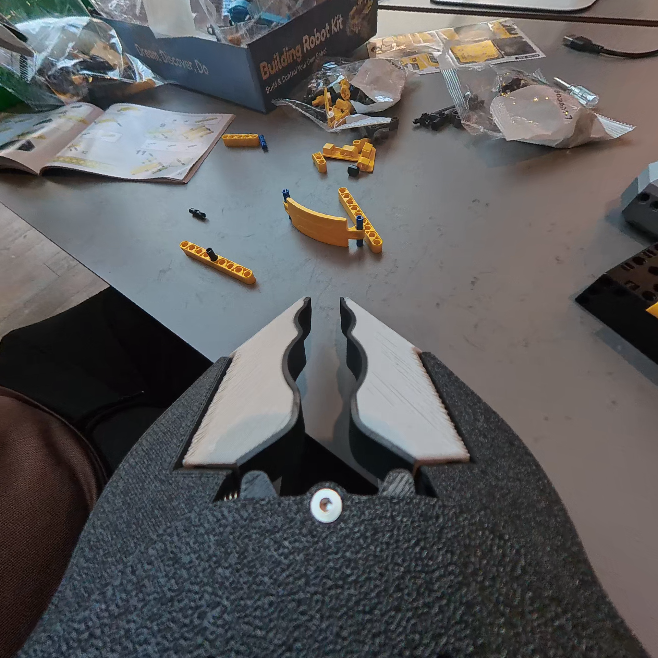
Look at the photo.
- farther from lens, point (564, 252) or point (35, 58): point (35, 58)
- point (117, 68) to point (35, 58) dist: 84 millimeters
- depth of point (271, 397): 79 millimeters
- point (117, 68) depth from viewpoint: 347 millimeters
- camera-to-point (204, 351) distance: 174 millimeters
